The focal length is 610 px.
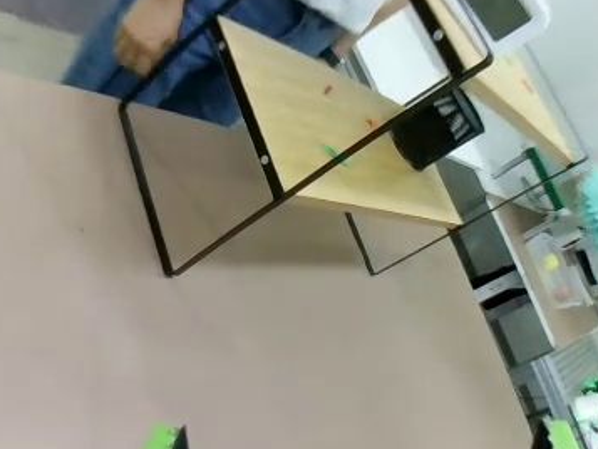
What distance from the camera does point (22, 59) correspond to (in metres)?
1.617

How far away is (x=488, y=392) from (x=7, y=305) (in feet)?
2.793

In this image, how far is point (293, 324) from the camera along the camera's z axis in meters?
0.697

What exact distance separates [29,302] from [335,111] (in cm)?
37.9

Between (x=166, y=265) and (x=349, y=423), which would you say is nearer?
(x=166, y=265)

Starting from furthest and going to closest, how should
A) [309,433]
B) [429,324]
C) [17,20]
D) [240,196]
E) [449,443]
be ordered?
[17,20] → [429,324] → [449,443] → [240,196] → [309,433]

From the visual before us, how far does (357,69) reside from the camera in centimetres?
136.6

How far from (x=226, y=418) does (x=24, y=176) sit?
11.33 inches

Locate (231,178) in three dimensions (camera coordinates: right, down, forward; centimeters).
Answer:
(-8.2, -5.7, 74.1)

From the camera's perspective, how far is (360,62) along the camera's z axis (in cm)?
136.3

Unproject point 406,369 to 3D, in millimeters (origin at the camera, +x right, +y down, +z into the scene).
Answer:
(153, 207, 844)

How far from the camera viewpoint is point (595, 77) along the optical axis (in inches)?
134.55

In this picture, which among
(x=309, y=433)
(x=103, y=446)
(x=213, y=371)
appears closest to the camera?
(x=103, y=446)

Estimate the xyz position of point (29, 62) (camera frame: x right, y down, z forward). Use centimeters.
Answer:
(-79.6, -48.4, 163.5)

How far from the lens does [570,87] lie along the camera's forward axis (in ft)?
11.546

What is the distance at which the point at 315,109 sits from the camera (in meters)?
0.622

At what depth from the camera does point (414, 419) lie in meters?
0.794

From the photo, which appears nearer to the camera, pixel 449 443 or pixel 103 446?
pixel 103 446

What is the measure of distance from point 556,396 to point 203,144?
1673 mm

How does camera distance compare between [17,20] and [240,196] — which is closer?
[240,196]

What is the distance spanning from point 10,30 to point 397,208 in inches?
58.36

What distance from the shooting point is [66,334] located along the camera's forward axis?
1.507ft

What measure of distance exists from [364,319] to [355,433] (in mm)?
180
